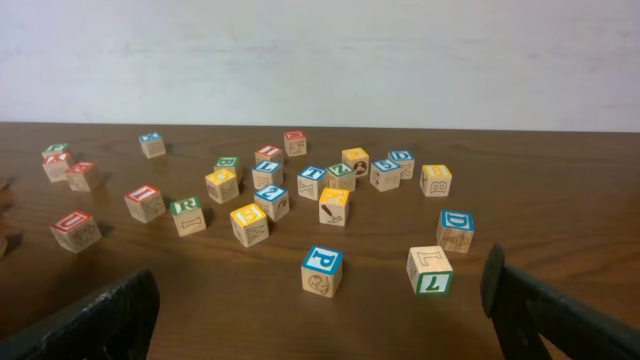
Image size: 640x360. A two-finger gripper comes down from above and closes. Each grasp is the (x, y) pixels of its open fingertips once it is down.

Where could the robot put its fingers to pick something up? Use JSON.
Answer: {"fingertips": [[306, 219], [361, 209]]}

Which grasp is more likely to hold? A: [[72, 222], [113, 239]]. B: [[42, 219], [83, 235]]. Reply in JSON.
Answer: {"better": "A", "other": "finger_hits_object"}

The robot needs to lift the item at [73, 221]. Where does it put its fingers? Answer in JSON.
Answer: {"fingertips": [[49, 256], [104, 221]]}

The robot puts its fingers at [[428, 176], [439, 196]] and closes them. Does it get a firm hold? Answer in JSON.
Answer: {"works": true}

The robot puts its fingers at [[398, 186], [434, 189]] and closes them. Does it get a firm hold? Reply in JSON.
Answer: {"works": false, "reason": "finger_hits_object"}

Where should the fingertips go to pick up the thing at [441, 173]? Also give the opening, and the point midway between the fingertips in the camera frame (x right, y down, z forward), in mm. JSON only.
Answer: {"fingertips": [[408, 186], [458, 186]], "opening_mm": 66, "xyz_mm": [155, 11, 428]}

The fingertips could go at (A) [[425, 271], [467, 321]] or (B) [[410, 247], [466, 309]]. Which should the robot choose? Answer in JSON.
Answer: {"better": "B", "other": "finger_hits_object"}

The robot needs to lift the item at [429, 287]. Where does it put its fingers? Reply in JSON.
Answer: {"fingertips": [[383, 270], [463, 272]]}

